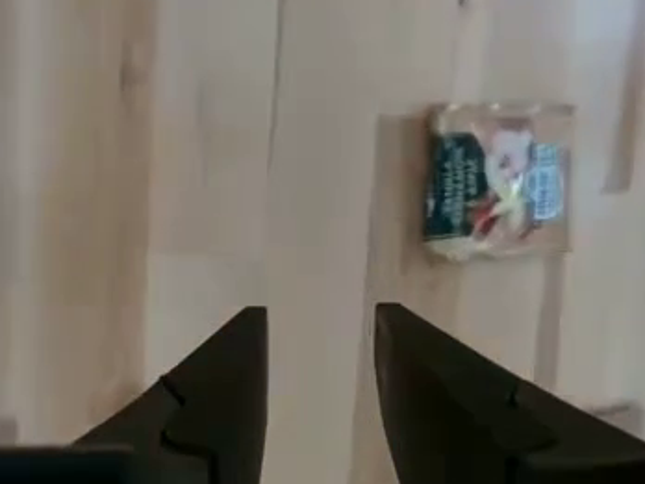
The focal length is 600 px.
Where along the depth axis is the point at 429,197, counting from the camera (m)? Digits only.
0.250
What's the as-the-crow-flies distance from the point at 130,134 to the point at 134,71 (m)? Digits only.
0.022
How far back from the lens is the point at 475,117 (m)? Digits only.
0.254
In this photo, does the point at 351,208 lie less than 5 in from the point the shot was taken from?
no
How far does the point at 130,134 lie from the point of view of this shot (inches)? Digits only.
8.0
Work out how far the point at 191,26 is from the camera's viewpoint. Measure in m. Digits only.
0.206
